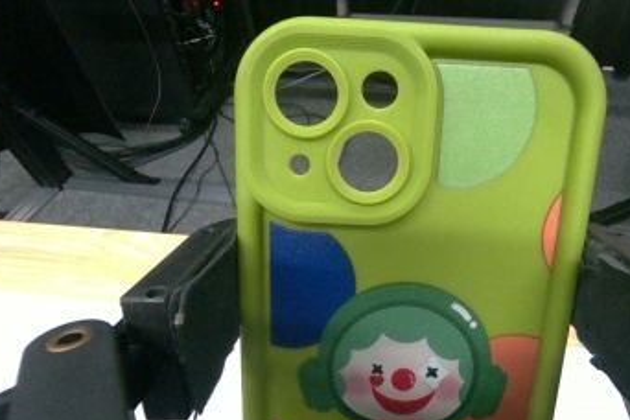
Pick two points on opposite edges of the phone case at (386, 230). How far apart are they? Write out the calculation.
Real size: about 7.1 cm
Endpoints: (236, 230), (586, 230)
Apparent size = 586 - 236 = 350 px
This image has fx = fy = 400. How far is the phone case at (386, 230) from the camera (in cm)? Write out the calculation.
Distance from the camera = focal length * real size / apparent size = 400 * 7.1 / 350 = 8.1 cm
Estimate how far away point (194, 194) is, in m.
1.371
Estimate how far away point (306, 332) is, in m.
0.085
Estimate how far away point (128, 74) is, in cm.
136.3
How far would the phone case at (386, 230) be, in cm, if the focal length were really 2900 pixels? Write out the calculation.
Distance from the camera = focal length * real size / apparent size = 2900 * 7.1 / 350 = 58.8 cm
